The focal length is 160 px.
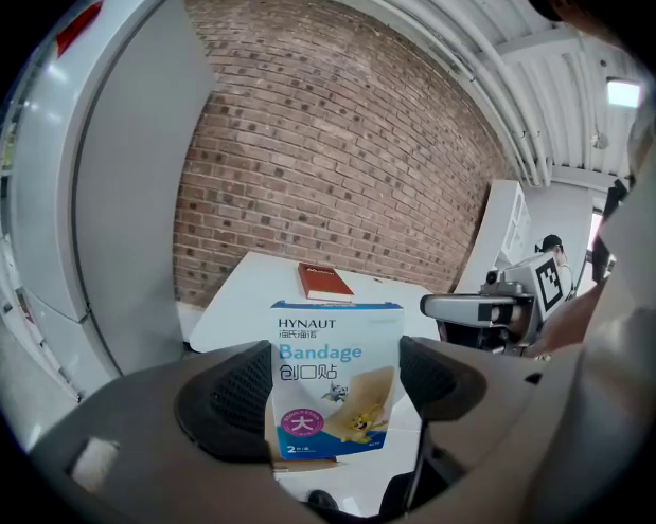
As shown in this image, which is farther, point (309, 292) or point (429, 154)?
point (429, 154)

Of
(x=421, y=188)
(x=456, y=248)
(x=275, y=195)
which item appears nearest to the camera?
(x=275, y=195)

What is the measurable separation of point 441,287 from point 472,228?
658 mm

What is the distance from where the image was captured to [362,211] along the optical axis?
86.5 centimetres

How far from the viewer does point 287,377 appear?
0.262ft

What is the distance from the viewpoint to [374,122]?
2.298 feet

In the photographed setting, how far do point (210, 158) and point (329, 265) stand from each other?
2.692 feet

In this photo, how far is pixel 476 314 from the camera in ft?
0.406

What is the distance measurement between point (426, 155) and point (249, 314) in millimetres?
1279

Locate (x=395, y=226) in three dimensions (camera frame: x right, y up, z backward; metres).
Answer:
(0.428, 0.230, -0.954)

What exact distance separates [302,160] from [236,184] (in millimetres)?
331

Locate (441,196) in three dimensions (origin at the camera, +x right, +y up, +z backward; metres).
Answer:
(0.827, 0.488, -0.976)

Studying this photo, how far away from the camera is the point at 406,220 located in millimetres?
963

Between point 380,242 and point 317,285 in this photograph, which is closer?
point 317,285

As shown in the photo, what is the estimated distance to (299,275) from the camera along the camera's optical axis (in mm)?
679

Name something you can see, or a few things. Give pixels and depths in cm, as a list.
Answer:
- bandage box (335, 363): 8.3 cm

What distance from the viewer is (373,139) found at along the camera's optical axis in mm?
736

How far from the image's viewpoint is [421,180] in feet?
2.929
